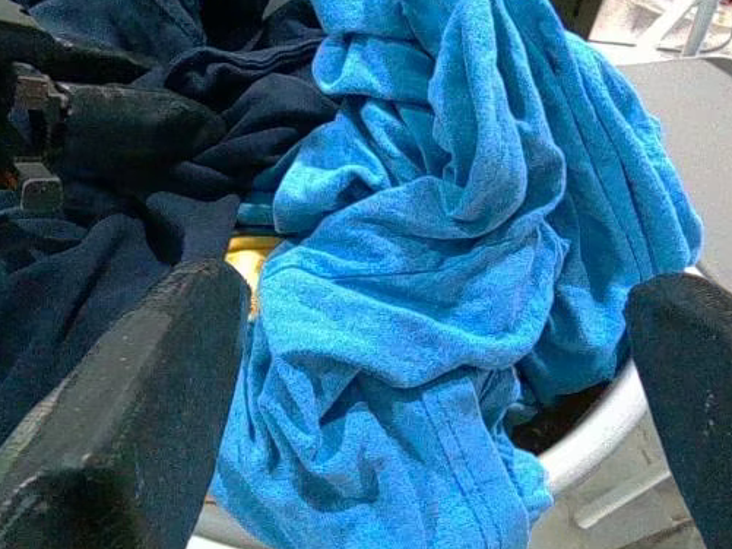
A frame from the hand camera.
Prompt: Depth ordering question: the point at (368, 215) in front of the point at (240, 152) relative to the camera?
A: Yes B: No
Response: A

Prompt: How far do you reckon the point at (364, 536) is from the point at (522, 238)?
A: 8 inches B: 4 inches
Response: B

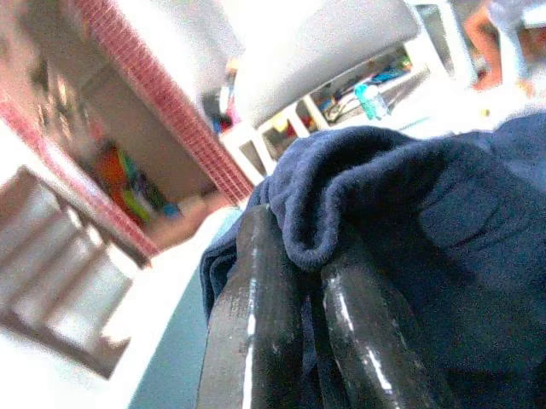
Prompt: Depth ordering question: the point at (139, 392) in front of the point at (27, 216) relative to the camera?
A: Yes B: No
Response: A

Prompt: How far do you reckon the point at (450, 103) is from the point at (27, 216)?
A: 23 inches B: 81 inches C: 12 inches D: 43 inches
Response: D

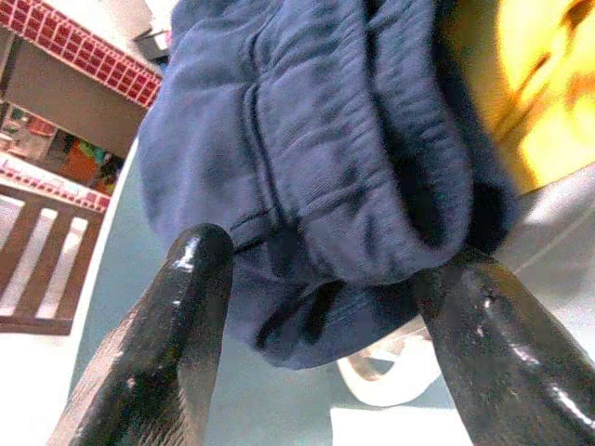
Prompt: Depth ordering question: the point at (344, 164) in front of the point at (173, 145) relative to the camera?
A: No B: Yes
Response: B

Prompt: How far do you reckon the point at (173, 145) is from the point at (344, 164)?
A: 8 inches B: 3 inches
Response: B

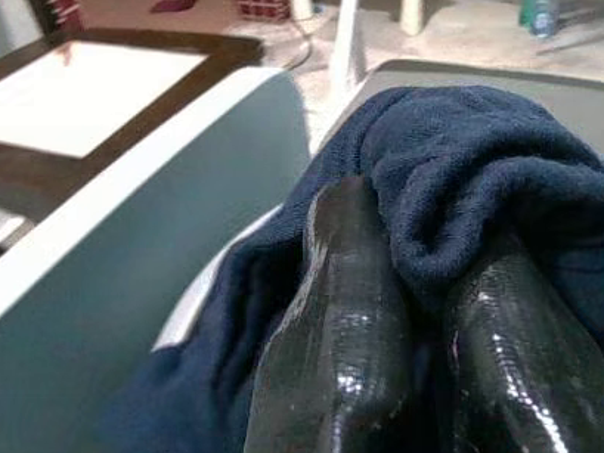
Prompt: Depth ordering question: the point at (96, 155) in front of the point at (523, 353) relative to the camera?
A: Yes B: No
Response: B

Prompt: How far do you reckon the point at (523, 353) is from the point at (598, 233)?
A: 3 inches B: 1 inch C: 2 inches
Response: B

